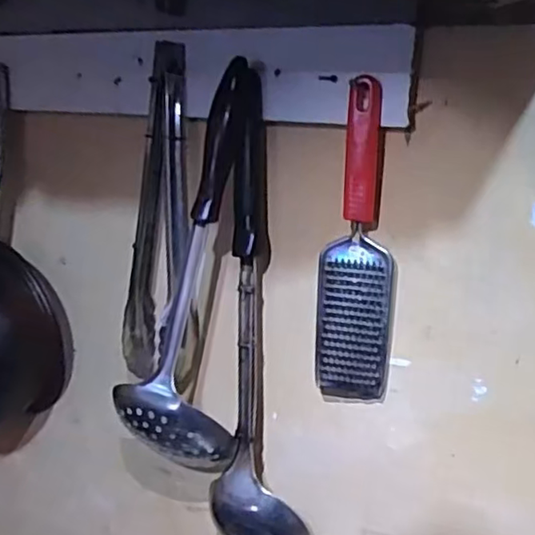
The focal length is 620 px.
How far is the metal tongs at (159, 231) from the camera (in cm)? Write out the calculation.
Endpoints: (183, 45), (143, 379)
Physical size ≈ 28.3 cm
Size in the image = √((183 - 143)² + (379 - 45)²) = 336 px
Depth = focal length × physical size / size in the image = 620 × 28.3 / 336 = 52.2 cm
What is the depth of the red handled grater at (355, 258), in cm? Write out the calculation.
Endpoints: (365, 75), (351, 402)
Physical size ≈ 23.9 cm
Size in the image = √((365 - 351)² + (402 - 75)²) = 327 px
Depth = focal length × physical size / size in the image = 620 × 23.9 / 327 = 45.3 cm
